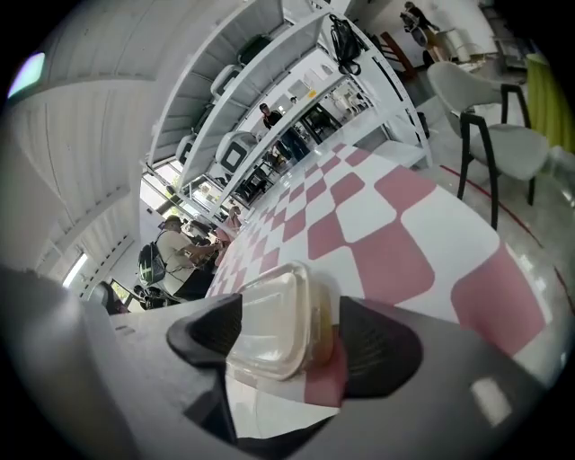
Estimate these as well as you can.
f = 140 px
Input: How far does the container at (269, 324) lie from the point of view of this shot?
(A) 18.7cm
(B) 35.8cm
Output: A
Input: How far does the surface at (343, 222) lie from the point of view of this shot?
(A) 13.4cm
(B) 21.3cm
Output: B
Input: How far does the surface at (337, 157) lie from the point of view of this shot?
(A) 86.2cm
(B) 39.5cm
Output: B
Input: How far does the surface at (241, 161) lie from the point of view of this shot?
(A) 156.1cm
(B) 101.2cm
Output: B
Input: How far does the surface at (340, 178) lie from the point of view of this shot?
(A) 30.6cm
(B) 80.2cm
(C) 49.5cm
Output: A
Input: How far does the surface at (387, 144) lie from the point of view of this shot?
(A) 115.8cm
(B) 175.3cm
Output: A
